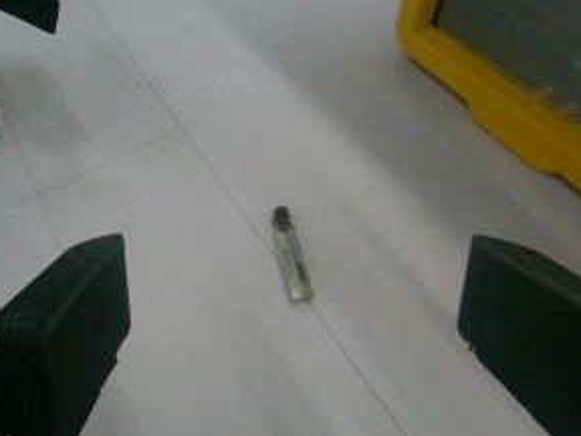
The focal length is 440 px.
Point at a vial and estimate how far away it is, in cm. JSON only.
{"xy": [291, 255], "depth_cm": 21.5}
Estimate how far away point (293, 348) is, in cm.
19.7
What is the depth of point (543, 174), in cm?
23.9
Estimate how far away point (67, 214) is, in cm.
24.1
